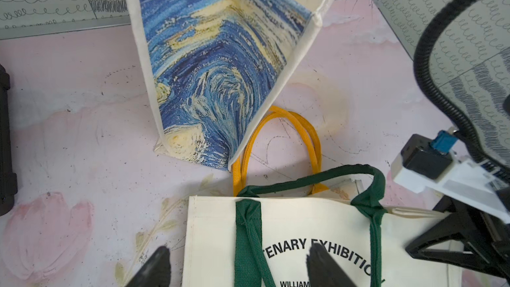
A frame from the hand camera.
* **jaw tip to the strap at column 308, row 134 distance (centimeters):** 38.2
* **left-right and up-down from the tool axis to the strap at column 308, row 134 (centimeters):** right by 13.9 and down by 11.7
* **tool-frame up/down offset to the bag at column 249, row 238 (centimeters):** down by 16.8
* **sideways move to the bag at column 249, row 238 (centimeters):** right by 1.3
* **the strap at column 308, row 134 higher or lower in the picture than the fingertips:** higher
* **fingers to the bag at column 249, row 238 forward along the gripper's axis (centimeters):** 14.5
